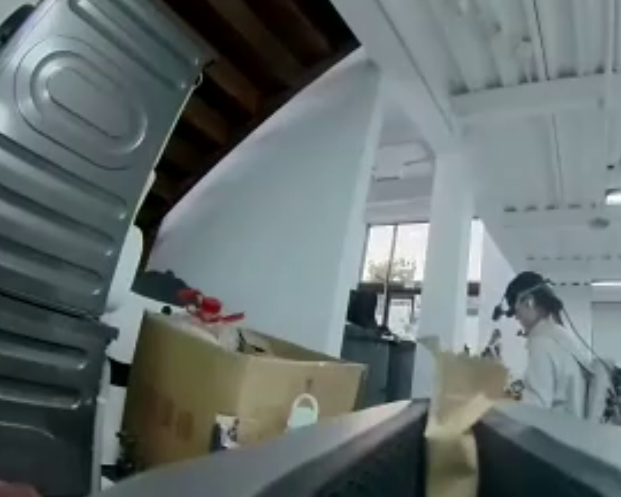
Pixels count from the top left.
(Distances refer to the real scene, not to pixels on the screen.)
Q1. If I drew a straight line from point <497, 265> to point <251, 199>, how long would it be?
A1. Approximately 3536 mm.

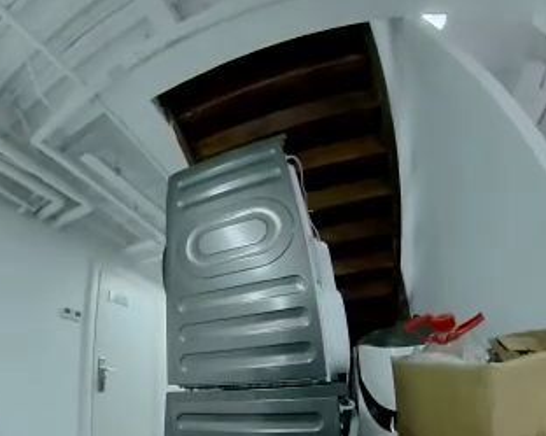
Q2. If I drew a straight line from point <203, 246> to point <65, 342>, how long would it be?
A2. Approximately 1722 mm.

